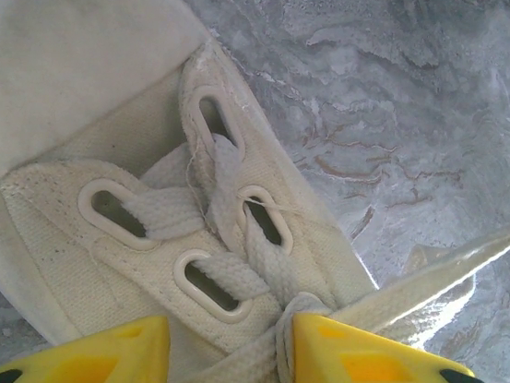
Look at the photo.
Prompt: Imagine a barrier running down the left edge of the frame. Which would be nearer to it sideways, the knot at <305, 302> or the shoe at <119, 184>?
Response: the shoe

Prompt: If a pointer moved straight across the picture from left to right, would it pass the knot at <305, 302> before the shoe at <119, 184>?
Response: no

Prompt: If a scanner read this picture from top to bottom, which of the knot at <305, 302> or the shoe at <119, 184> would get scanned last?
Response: the knot

